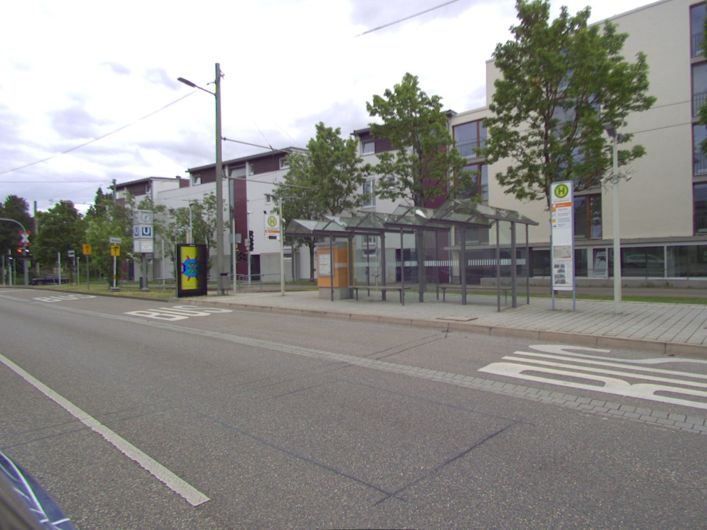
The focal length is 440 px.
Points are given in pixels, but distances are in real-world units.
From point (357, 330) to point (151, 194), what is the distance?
4530 cm

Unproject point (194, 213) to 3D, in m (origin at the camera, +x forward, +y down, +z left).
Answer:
(38.59, -4.35, 13.61)

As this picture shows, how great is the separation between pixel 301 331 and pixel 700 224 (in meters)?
19.9

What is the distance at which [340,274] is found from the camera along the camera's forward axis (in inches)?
606

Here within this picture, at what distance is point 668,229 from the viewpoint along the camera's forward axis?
20.5 meters

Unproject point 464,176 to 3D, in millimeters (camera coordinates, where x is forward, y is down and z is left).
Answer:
(21360, -4187, -5456)

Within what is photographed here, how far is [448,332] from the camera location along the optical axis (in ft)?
30.3

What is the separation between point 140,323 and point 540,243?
19497mm

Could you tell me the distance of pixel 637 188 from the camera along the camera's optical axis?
2136 cm

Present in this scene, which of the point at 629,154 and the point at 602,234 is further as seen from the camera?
the point at 602,234

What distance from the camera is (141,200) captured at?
50081 millimetres

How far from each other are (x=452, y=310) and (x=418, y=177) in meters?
12.7

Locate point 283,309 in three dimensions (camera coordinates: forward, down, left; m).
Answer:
(13.52, 1.31, 2.10)

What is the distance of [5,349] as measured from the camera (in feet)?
28.6

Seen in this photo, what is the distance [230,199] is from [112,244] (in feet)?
54.4

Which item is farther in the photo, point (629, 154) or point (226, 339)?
point (629, 154)

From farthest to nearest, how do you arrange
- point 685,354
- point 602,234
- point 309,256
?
point 309,256 → point 602,234 → point 685,354

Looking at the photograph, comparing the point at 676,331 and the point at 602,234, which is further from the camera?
the point at 602,234

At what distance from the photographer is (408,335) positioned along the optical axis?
9056 mm

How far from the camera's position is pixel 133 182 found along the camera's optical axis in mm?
50581

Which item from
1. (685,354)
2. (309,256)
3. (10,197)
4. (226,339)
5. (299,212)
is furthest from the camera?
(10,197)

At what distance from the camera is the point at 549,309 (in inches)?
424

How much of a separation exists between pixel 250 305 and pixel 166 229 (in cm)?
3756
